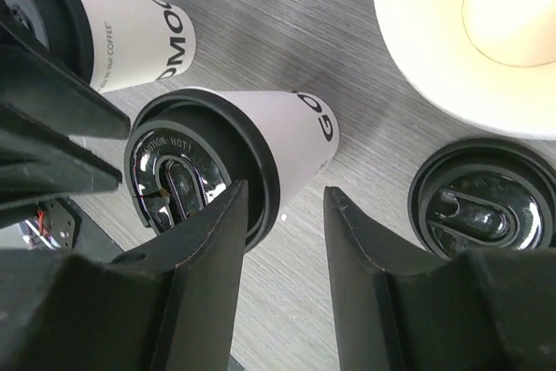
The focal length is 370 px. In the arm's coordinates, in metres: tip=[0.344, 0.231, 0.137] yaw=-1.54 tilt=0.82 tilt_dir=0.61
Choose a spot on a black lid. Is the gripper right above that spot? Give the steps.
Black lid: pixel (483, 192)
Spot straight below the gripper: (375, 143)
Gap right in the picture ≈ 0.070 m
Gap up in the picture ≈ -0.018 m
Picture right, in the arm's axes = (cos(yaw), sin(yaw)) = (cos(-1.54), sin(-1.54)) = (0.031, -1.000)
Picture up, in the arm's axes = (-sin(yaw), cos(yaw)) = (1.000, 0.031)
Move = gap right × picture right + gap up × picture up = 0.070 × (0.031, -1.000) + (-0.018) × (1.000, 0.031) = (-0.016, -0.071) m
Target = tip + move = (0.344, 0.231) + (-0.016, -0.071) = (0.328, 0.160) m
Length of the move = √((-0.016)² + (-0.071)²) = 0.073 m
Lined up (within 0.02 m)? 0.073 ≥ 0.02, so no
